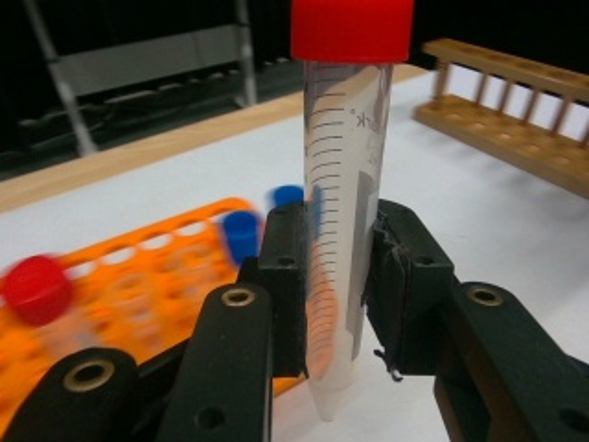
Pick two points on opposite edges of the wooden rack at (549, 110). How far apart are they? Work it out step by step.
Physical span ≈ 8.9 cm
Edge pixels: (530, 170), (562, 70)
Apparent span = √((562 − 530)² + (170 − 70)²) = 105 px
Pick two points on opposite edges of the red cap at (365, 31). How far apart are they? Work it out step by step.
Physical span ≈ 1.9 cm
Edge pixels: (291, 31), (409, 31)
Apparent span = 409 − 291 = 118 px
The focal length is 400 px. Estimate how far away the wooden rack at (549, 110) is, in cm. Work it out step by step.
Depth = focal length × physical span / apparent span = 400 × 8.9 / 105 = 33.9 cm
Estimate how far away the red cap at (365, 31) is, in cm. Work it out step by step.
Depth = focal length × physical span / apparent span = 400 × 1.9 / 118 = 6.4 cm
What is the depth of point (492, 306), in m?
0.07
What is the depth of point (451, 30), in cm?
114.7
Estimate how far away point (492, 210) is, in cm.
33.7
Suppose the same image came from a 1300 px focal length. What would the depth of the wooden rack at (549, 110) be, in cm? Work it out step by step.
Depth = focal length × physical span / apparent span = 1300 × 8.9 / 105 = 110.2 cm
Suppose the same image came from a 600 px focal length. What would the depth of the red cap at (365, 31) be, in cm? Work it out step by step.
Depth = focal length × physical span / apparent span = 600 × 1.9 / 118 = 9.7 cm
